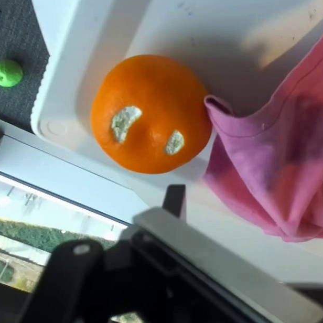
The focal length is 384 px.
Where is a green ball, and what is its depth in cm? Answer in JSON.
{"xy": [6, 73], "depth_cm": 113.1}
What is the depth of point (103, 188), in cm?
143.6
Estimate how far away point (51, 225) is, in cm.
151.5
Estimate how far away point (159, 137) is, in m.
0.23
